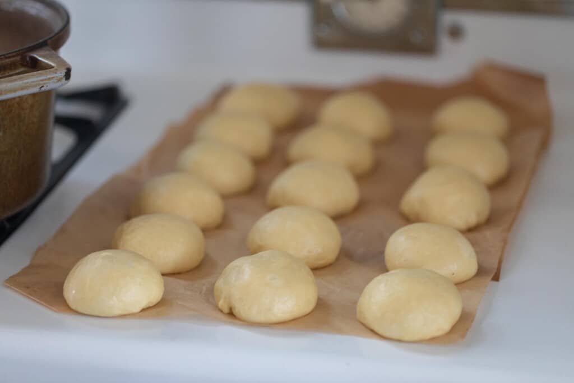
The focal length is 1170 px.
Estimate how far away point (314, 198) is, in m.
0.924
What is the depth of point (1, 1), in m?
0.855
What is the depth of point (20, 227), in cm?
87.6
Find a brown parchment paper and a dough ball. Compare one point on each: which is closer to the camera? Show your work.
Brown parchment paper: pixel (355, 224), depth ≈ 92.5 cm
Dough ball: pixel (410, 304), depth ≈ 74.3 cm
Depths: 74.3 < 92.5
Closer to the camera: dough ball
